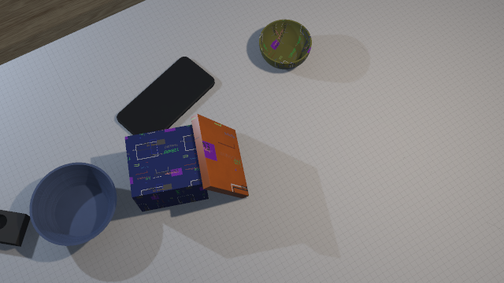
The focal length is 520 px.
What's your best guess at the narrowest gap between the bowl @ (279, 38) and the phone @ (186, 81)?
8.7 centimetres

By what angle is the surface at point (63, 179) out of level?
63°

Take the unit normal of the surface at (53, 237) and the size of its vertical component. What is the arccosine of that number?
64°

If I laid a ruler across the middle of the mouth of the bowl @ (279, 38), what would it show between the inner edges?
8.0 centimetres

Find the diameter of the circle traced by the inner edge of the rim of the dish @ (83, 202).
11.5 centimetres

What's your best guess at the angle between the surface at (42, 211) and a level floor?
63°

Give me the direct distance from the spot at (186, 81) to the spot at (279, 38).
17.4 centimetres

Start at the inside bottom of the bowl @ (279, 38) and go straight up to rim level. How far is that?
4.0 centimetres

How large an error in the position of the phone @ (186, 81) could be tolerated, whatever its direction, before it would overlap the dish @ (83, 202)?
8.1 centimetres

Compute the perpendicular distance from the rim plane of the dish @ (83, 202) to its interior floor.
3.8 centimetres

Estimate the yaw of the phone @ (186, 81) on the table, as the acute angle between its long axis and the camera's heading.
41°

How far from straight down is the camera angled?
23°

